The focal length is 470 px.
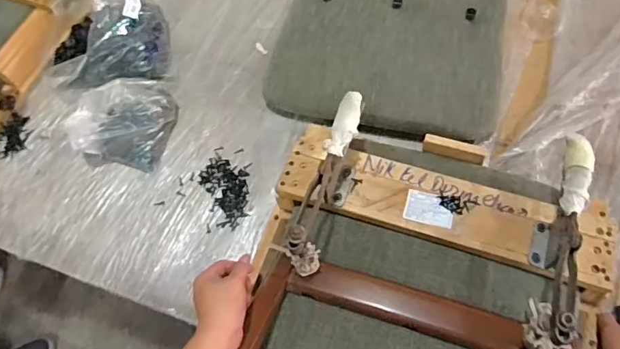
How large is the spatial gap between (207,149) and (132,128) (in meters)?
0.137

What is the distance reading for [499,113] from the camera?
0.852 metres

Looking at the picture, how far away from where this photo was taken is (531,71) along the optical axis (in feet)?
2.890

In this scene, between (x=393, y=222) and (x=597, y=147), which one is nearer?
(x=393, y=222)

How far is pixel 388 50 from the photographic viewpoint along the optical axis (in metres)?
0.888

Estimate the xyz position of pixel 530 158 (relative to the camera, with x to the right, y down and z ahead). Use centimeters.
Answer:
(38.9, -2.9, 80.7)

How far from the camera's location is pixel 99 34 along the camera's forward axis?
952 millimetres

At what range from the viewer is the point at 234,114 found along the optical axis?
933mm

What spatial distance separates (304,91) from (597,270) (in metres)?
0.549

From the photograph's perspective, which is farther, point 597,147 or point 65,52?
point 65,52

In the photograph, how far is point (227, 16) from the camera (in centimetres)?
103.4

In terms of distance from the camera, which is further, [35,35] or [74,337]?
[74,337]

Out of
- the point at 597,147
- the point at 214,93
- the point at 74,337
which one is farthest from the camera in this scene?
the point at 74,337

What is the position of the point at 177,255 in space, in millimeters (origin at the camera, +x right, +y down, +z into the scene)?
(-224, 136, 826)

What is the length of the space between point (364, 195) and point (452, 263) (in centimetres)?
16.1

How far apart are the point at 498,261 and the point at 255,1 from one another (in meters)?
0.744

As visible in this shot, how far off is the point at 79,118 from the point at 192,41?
0.293 metres

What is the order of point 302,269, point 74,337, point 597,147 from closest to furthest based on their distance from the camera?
point 302,269 → point 597,147 → point 74,337

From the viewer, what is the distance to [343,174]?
2.407 ft

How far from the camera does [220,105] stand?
943 mm

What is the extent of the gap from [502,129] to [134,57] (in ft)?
2.407

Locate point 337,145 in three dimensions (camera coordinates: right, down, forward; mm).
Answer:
(40, -41, 659)

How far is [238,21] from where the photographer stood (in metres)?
1.024
